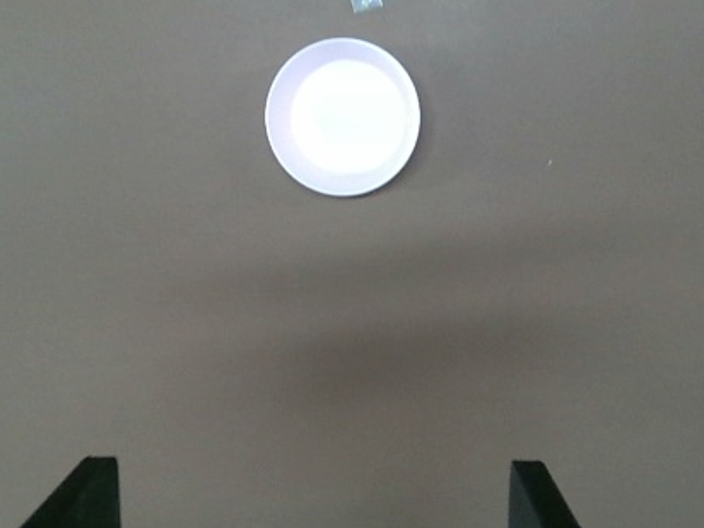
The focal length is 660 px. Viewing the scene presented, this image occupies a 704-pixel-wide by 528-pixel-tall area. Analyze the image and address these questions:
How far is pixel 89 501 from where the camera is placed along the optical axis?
0.138 meters

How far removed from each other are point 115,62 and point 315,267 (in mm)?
240

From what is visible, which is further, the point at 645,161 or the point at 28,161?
the point at 28,161

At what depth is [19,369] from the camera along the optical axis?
2.018 feet

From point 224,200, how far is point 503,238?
0.779 feet

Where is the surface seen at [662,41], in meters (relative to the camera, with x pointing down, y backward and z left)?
(-0.176, -0.508, -0.245)

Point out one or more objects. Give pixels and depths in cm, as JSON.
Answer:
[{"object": "pink bowl", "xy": [340, 120], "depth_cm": 53.7}]

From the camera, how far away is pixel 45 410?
0.622 m

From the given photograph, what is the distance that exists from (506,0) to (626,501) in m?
0.445

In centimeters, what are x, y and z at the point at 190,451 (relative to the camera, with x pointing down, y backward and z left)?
(17.2, -62.0, 14.8)

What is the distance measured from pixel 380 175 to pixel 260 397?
0.748 feet

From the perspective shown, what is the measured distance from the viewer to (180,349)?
1.962 ft

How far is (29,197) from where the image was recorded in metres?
0.577

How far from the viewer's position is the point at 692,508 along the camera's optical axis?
1.949ft

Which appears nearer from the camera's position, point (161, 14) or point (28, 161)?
point (161, 14)

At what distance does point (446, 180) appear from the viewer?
547 millimetres

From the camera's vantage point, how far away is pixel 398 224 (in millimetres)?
558

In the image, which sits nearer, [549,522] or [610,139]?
[549,522]
